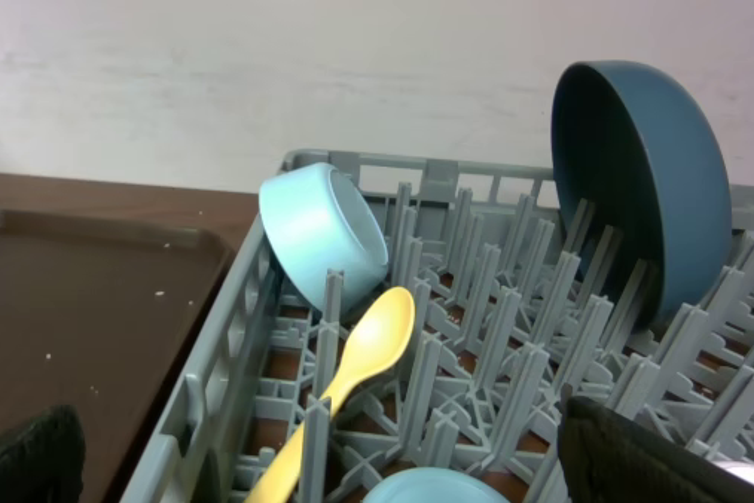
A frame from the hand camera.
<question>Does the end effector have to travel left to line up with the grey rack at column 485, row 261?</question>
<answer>nope</answer>
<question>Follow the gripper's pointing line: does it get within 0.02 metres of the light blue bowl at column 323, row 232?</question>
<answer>nope</answer>
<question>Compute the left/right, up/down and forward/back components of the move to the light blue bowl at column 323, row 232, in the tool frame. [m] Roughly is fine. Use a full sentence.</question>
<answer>It's 0.01 metres to the right, 0.04 metres down and 0.23 metres forward in the gripper's frame.</answer>
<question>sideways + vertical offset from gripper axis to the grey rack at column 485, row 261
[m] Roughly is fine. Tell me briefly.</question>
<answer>It's 0.12 metres to the right and 0.06 metres down.</answer>
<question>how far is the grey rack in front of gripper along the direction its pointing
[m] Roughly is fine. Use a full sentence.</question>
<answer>The remaining forward travel before the fingers are even with the grey rack is 0.23 metres.</answer>
